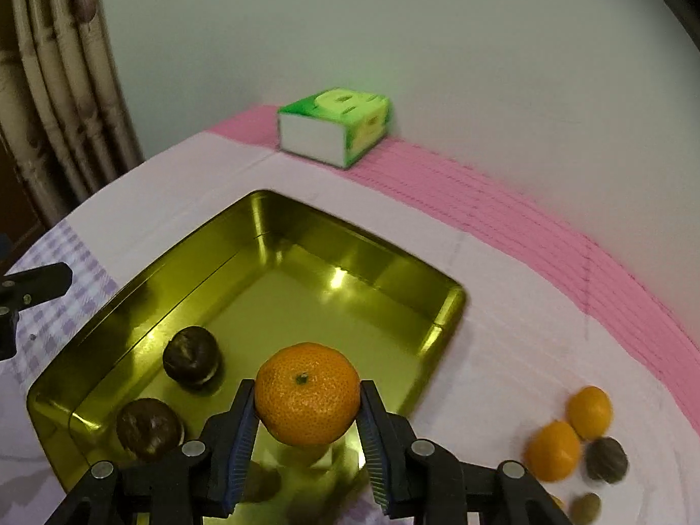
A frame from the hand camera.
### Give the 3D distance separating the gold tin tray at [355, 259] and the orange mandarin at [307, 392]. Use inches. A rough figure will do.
The distance of the gold tin tray at [355, 259] from the orange mandarin at [307, 392] is about 6 inches.

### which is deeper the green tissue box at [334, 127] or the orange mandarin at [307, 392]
Measured from the camera, the farther of the green tissue box at [334, 127] and the orange mandarin at [307, 392] is the green tissue box.

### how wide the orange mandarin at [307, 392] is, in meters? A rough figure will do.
A gripper closing on the orange mandarin at [307, 392] needs an opening of about 0.04 meters.

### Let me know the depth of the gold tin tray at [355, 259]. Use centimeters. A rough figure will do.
The gold tin tray at [355, 259] sits 23 centimeters from the camera.

